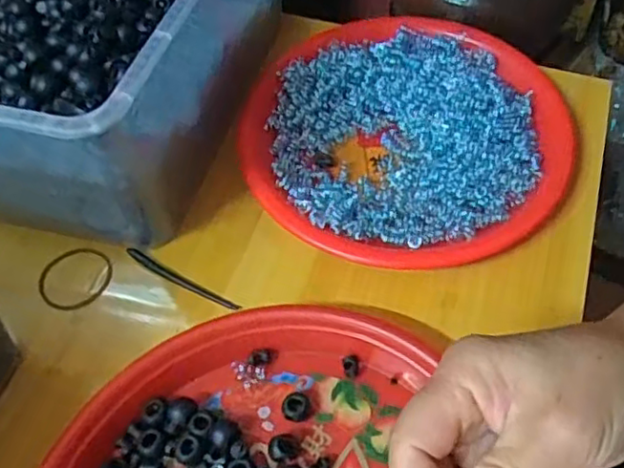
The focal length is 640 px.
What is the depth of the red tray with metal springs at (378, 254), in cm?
45.2
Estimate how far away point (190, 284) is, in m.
0.392
